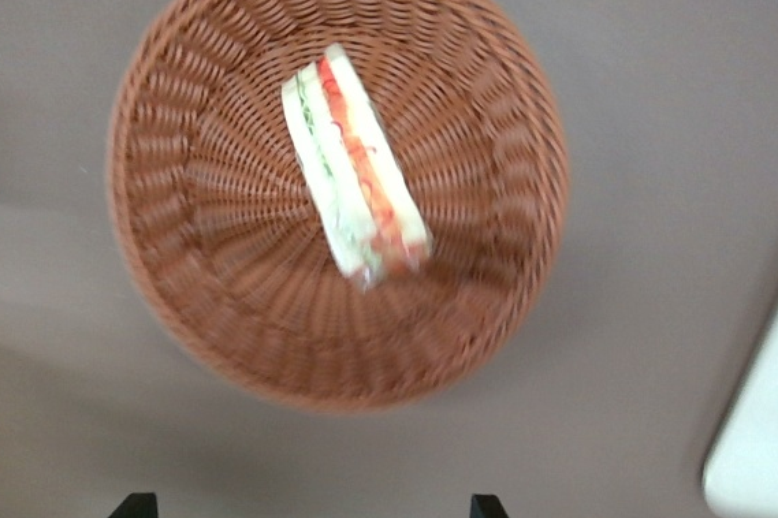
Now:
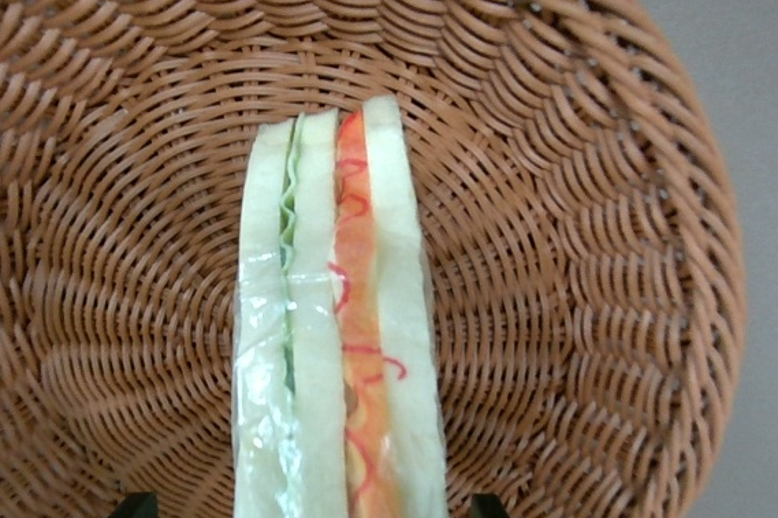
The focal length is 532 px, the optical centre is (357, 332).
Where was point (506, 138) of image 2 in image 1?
[406, 40]
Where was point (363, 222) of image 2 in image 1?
[340, 100]
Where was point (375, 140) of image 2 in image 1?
[334, 64]
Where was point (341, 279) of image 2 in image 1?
[337, 126]
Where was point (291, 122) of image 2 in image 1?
[295, 76]
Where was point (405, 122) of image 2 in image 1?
[352, 54]
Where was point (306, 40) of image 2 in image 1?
[289, 34]
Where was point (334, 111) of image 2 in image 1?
[313, 62]
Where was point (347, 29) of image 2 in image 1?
[306, 20]
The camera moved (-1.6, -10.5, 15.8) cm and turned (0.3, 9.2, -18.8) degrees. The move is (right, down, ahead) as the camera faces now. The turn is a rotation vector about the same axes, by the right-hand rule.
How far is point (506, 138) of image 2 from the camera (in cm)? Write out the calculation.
In image 1: (406, 40)
Lens distortion: small
Corrected for the turn = (406, 40) rotated by (-0.3, -9.2, 18.8) degrees = (411, 65)
Parallax in x = 411 - 506 = -95 px
Pixels from centre = 411 - 357 = 54 px
Depth = (focal length * move right - pixels from centre * move ahead) / parallax = (532 * (-1.6) - 54 * 15.8) / (-95) = (-851.2 - 853.2) / (-95) = -1704.4 / (-95) = 17.9 cm
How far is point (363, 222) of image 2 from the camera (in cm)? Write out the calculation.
In image 1: (340, 100)
Lens distortion: small
Corrected for the turn = (340, 100) rotated by (-0.3, -9.2, 18.8) degrees = (331, 95)
Parallax in y = 95 - 222 = -127 px
Pixels from centre = 95 - 332 = -237 px
Depth = (focal length * move down - pixels from centre * move ahead) / parallax = (532 * (-10.5) - (-237) * 15.8) / (-127) = (-5586 - (-3744.6)) / (-127) = -1841.4 / (-127) = 14.5 cm
